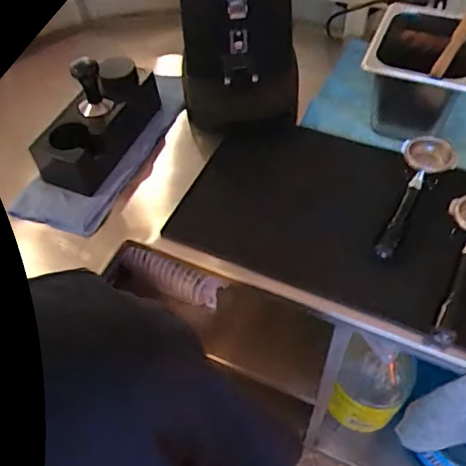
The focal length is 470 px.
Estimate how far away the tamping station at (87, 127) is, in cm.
75.9
